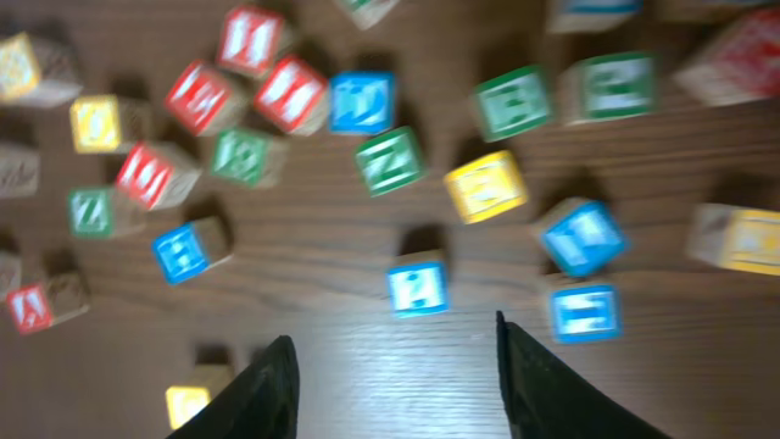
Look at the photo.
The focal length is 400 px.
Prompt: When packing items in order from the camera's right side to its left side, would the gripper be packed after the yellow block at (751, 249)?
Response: yes

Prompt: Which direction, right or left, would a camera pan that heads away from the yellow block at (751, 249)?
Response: left

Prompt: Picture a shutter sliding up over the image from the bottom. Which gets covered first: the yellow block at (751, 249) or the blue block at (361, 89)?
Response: the yellow block

